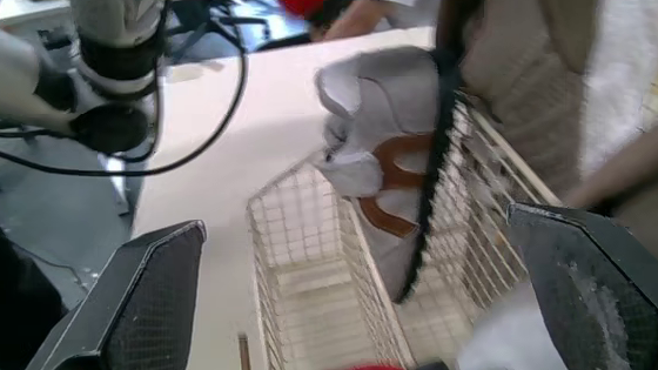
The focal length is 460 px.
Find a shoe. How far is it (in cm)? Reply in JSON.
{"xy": [389, 99], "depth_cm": 21.4}
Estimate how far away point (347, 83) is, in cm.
21.7
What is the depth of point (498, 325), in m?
0.122
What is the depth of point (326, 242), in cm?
43.7
